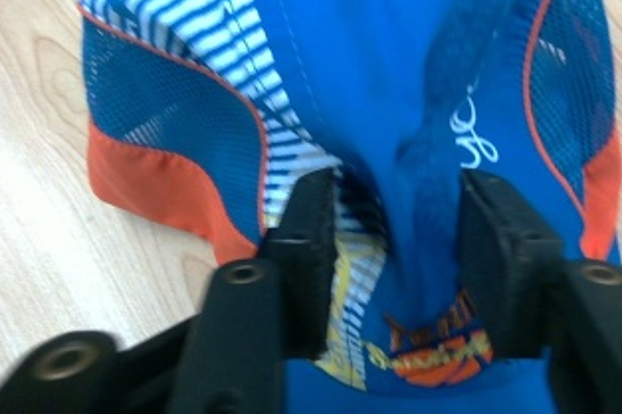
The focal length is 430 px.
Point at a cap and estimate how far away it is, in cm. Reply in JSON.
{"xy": [399, 62], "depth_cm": 8.2}
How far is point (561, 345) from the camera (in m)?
0.065
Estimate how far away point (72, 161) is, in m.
0.190
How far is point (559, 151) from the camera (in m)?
0.132
